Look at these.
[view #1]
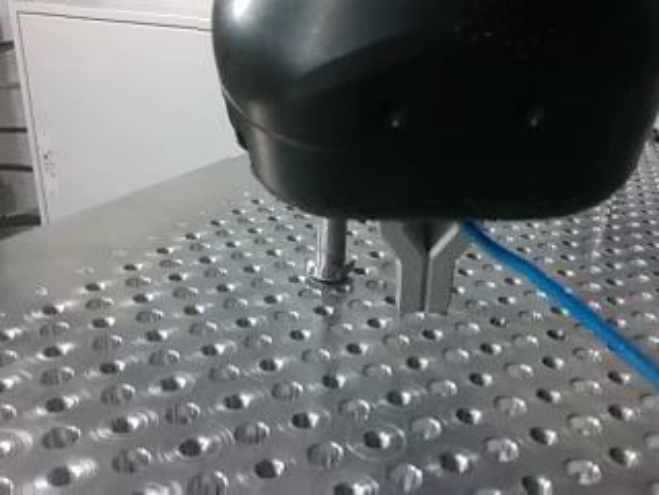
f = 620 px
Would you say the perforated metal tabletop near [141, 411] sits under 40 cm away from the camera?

Yes.

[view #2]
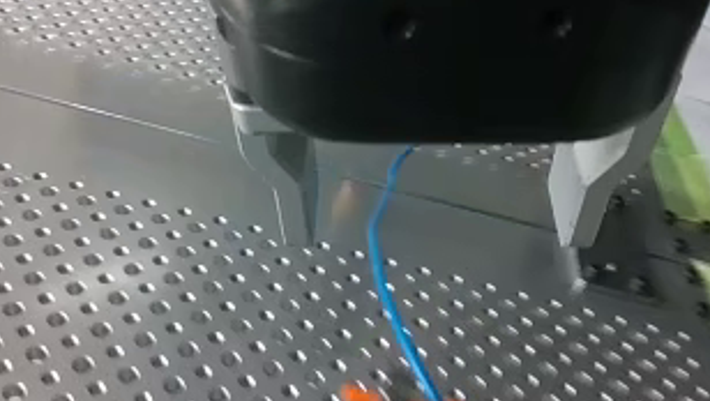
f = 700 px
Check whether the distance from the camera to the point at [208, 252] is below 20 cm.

No.

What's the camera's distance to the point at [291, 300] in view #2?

36.7 cm.

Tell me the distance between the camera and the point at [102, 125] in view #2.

44.3 cm.

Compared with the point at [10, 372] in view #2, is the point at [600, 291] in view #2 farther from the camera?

Yes.

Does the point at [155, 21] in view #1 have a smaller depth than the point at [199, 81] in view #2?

No.

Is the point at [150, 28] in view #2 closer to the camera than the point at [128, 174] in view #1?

Yes.

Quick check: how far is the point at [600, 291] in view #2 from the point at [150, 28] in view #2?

37.8 cm.

